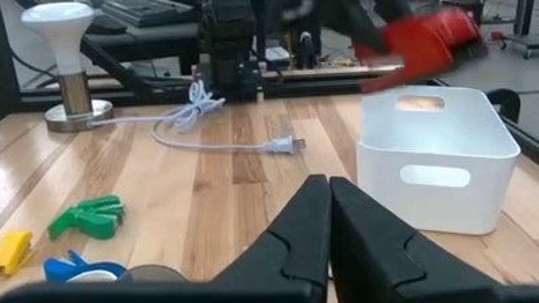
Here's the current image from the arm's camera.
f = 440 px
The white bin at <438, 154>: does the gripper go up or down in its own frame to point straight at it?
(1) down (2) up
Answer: (1) down
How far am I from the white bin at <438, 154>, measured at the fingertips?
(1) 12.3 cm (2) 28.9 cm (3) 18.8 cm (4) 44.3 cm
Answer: (2) 28.9 cm
